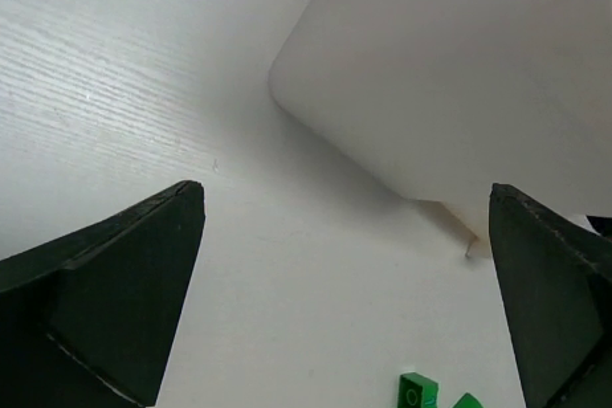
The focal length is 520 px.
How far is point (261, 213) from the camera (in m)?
0.41
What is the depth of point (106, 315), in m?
0.10
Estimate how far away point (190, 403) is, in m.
0.37
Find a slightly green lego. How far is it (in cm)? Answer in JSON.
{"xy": [417, 390], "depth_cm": 47.1}
